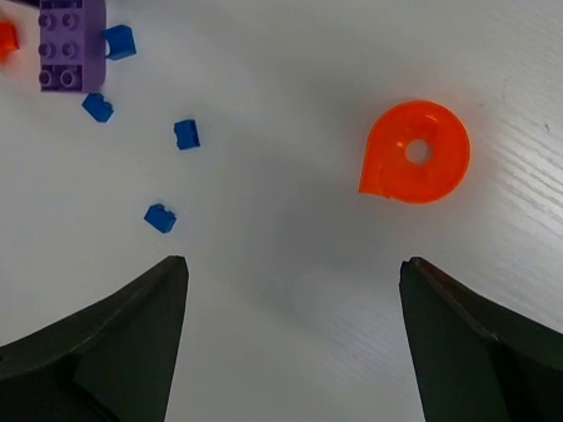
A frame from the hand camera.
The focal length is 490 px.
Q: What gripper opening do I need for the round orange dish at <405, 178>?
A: 4.7 centimeters
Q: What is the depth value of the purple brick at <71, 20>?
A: 27.0 centimeters
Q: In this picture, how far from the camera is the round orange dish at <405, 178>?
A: 23.7 centimeters
